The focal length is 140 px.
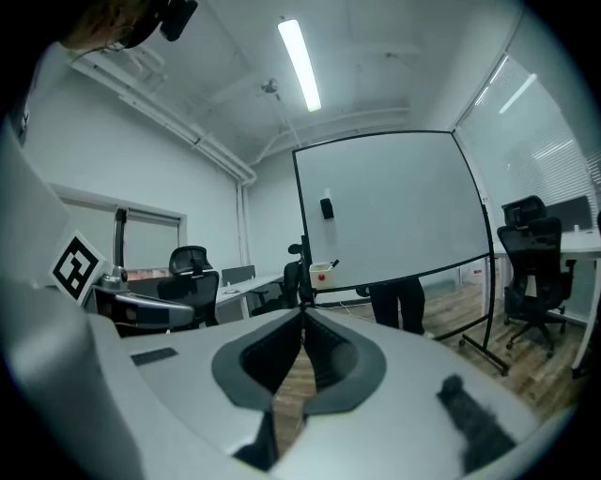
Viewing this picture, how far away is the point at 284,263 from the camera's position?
8.654 ft

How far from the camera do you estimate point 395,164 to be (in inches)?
27.11

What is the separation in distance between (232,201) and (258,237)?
0.899 metres

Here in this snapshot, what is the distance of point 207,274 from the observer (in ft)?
3.283

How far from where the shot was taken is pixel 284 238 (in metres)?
2.667

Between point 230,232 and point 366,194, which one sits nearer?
point 366,194

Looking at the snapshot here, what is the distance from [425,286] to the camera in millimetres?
1967

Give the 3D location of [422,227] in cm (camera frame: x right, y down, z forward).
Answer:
(64.9, -6.8, 63.5)

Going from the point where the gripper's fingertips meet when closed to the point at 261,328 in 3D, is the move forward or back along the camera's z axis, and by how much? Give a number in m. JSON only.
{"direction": "back", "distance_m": 0.038}

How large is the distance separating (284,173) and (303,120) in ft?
3.820

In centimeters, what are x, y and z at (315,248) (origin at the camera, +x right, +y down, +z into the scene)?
(6.9, 5.0, 77.0)

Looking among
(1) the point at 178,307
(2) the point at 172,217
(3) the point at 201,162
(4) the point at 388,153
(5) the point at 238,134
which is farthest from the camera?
(5) the point at 238,134

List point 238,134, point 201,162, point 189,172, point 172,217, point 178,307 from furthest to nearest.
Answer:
point 238,134 > point 201,162 > point 189,172 > point 172,217 > point 178,307

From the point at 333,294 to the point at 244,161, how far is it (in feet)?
10.786

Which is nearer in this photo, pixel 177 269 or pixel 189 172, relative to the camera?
pixel 177 269

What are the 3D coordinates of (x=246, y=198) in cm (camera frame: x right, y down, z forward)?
(-120.3, -89.5, 287.5)

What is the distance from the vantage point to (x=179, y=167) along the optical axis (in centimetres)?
151.1

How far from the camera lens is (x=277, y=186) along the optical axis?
2.789 m

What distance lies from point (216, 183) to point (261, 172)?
1.057 m

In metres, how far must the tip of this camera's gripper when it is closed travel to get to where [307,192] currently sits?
0.773

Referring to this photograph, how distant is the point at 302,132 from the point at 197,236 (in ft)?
9.136

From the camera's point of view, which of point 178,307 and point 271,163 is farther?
point 271,163

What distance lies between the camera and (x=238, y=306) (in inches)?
75.53

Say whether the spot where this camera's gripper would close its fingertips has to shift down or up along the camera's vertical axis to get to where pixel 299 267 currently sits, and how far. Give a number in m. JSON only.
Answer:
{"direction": "down", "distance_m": 0.310}

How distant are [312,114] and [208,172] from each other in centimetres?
218.7

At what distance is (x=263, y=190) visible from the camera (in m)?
2.848

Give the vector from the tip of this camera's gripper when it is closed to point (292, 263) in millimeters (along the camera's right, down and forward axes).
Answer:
(-107, 225, 1504)
